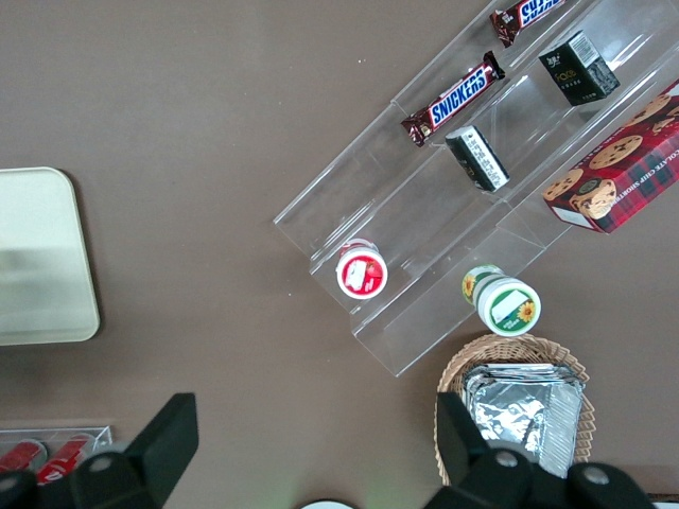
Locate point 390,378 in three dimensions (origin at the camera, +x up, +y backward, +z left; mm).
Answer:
(-198, -658, -70)

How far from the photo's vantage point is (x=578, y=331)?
641 millimetres

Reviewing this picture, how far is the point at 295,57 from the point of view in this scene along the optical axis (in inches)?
21.61

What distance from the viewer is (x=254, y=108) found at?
562mm

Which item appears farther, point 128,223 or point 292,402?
point 292,402

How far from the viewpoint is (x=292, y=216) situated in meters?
0.597

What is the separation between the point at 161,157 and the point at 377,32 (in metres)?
0.331

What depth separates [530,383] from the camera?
0.584 m

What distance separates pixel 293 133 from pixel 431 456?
54.7 centimetres

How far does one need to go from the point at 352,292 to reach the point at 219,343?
0.317 m

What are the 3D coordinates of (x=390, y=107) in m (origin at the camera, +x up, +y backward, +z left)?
(0.190, -0.556, -0.059)

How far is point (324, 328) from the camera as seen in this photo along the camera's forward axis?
2.086 feet

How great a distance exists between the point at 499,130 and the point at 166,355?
1.919 feet

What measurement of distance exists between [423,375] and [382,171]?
32.4 cm

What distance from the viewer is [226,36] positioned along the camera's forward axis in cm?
54.2

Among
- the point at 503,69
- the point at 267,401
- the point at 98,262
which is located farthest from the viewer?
the point at 267,401

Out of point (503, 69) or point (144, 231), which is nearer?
point (503, 69)

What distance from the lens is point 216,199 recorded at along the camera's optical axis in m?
0.591

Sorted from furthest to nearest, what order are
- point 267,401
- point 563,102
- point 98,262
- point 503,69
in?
point 267,401, point 98,262, point 563,102, point 503,69

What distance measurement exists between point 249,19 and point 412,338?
0.458 metres

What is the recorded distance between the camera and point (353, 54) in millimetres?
550

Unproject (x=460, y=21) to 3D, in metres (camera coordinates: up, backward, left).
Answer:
(0.294, -0.541, -0.147)

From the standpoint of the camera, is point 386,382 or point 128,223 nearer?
point 128,223
